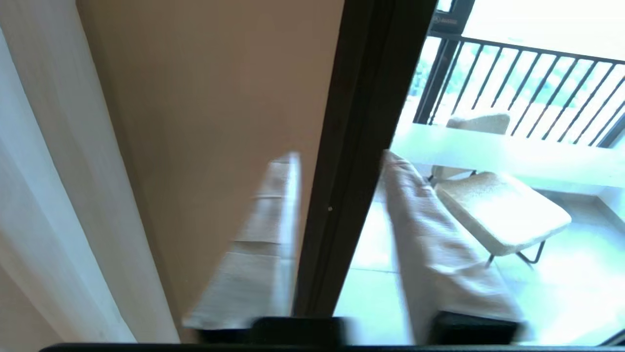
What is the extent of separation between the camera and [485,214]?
168.8 centimetres

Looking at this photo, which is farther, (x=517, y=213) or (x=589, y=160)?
(x=517, y=213)

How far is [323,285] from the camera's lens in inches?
26.43

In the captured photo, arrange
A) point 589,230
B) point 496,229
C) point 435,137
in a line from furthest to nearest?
point 589,230 > point 496,229 > point 435,137

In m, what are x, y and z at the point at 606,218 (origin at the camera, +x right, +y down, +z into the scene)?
(2.184, 0.251, 2.349)

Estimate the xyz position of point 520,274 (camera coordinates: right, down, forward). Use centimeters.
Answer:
(123.9, 53.5, 189.3)

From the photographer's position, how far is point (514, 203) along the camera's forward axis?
180.1 centimetres

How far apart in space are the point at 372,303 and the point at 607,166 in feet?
4.178

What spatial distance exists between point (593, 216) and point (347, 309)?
2109 millimetres

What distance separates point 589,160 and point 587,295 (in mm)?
1859

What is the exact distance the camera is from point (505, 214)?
1715 mm

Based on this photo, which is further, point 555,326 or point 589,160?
point 555,326

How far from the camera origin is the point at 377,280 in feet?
5.642

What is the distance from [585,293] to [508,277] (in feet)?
1.488

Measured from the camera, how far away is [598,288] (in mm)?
1885

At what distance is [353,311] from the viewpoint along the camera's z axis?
61.52 inches

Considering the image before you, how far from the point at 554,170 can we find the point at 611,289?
6.677 feet

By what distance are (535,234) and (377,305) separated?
0.886m

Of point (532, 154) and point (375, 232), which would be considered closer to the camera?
point (532, 154)

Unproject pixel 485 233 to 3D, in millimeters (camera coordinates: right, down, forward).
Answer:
(846, 243, 1561)

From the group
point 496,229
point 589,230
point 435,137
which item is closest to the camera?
point 435,137

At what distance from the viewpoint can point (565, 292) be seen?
1.834 meters

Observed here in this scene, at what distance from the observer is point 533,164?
20.87 inches
